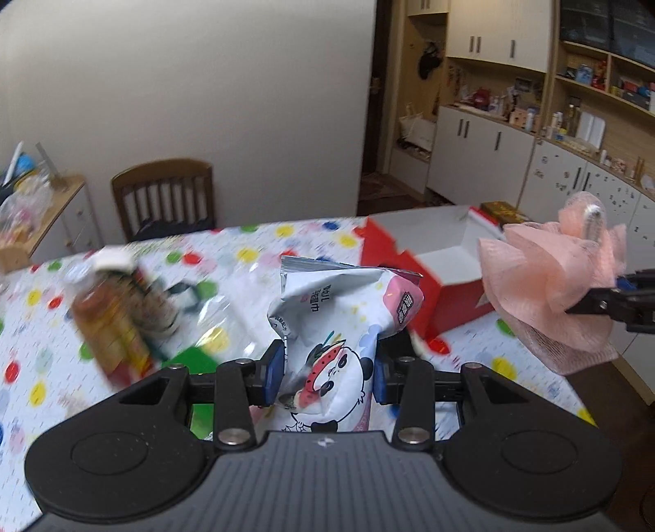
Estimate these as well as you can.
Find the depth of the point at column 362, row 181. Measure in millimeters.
About 2940 mm
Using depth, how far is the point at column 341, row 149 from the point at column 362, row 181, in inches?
About 66 in
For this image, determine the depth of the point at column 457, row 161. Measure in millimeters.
About 2143 mm
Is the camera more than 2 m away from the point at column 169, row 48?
No
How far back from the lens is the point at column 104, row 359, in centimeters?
About 27 cm
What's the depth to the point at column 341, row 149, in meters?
About 1.32 m
